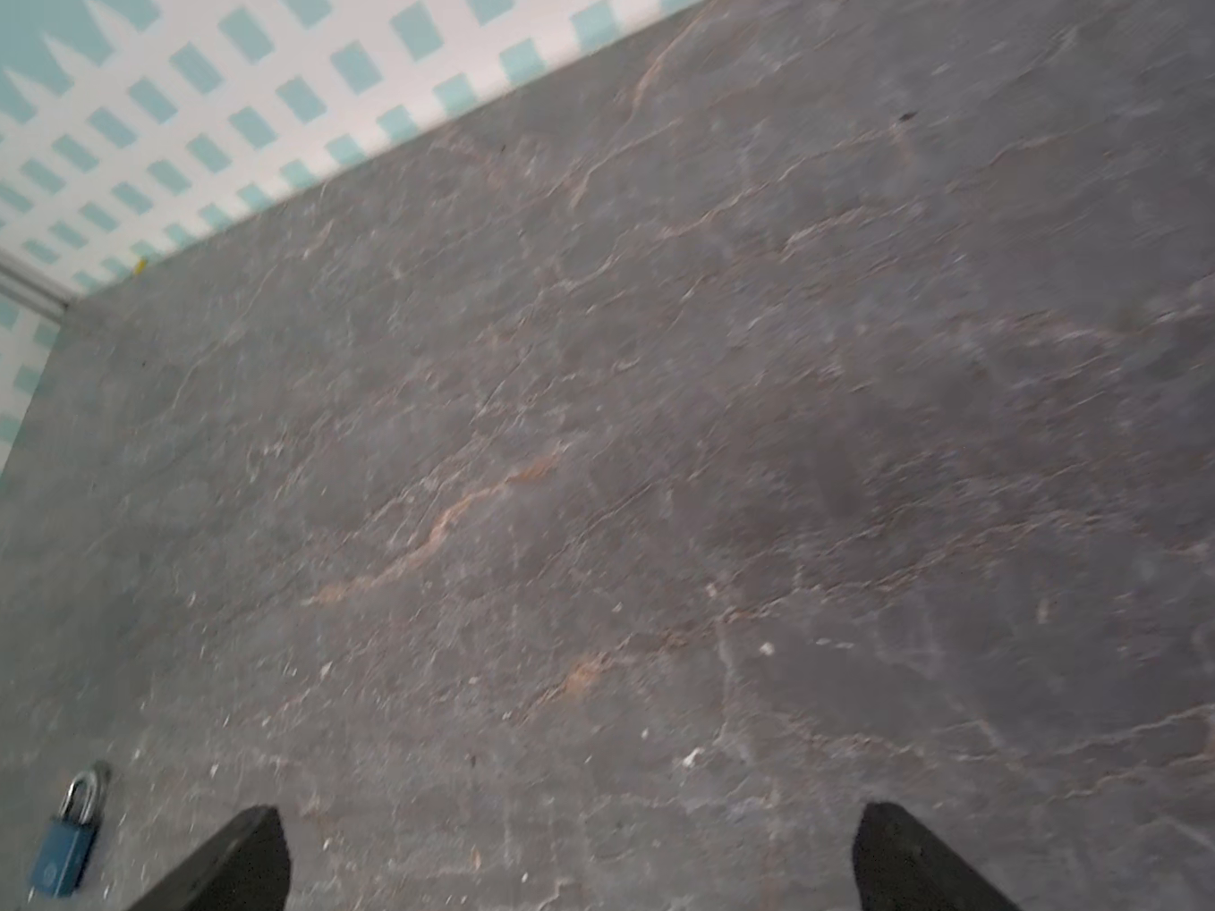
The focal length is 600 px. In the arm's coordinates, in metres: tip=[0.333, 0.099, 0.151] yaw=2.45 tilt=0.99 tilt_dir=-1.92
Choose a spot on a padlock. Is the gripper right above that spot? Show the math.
Padlock: at (72, 833)
Going straight down, the gripper lands at: (750, 825)
Gap right in the picture ~ -0.396 m
Gap up in the picture ~ -0.006 m
Picture right, in the arm's axes = (cos(yaw), sin(yaw)) = (cos(2.45), sin(2.45)) = (-0.770, 0.638)
Picture up, in the arm's axes = (-sin(yaw), cos(yaw)) = (-0.638, -0.770)
Move = gap right * picture right + gap up * picture up = -0.396 * (-0.770, 0.638) + (-0.006) * (-0.638, -0.770) = (0.309, -0.248) m
Target = tip + move = (0.333, 0.099) + (0.309, -0.248) = (0.642, -0.149) m
Distance to move = sqrt(0.309**2 + (-0.248)**2) = 0.396 m
Lined up (within 0.02 m)? 0.396 >= 0.02, so no
